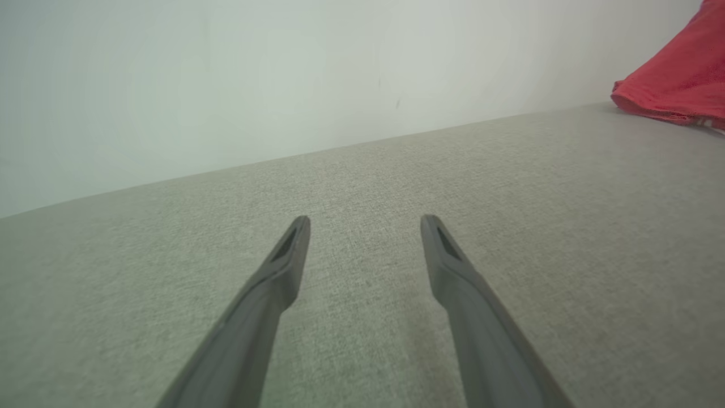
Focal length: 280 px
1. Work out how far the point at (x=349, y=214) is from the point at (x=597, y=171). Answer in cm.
About 20.2 cm apart.
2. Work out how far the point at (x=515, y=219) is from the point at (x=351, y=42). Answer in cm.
About 38.2 cm apart.
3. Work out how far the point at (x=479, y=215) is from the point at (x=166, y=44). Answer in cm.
About 44.9 cm apart.
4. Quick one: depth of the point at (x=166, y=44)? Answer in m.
It's roughly 0.358 m from the lens.
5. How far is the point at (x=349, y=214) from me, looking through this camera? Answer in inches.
About 7.6 in.
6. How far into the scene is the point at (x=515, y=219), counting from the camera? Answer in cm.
Looks like 17.4 cm.
